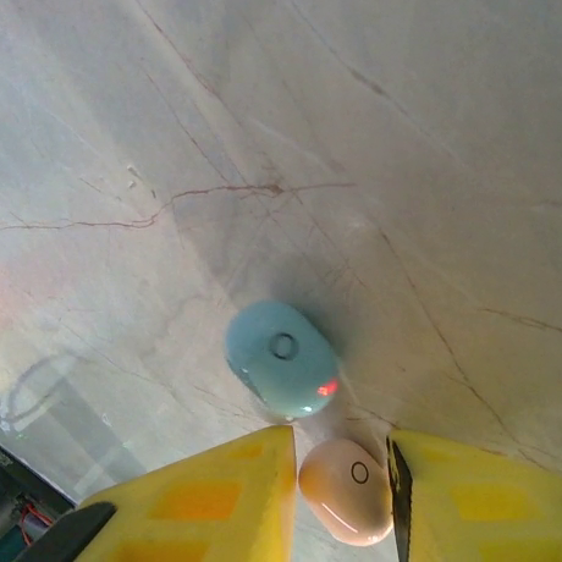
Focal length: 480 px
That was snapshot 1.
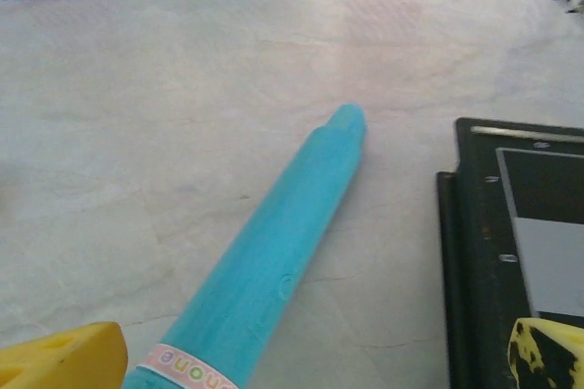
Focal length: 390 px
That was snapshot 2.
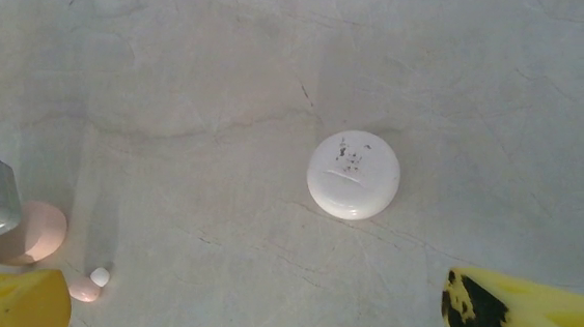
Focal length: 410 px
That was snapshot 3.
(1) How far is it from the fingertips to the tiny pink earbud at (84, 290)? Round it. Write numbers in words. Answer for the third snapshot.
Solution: Twenty-one centimetres.
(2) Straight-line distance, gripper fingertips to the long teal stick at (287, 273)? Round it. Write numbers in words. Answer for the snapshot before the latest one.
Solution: Six centimetres.
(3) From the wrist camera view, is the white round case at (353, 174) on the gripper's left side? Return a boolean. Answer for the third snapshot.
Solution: False
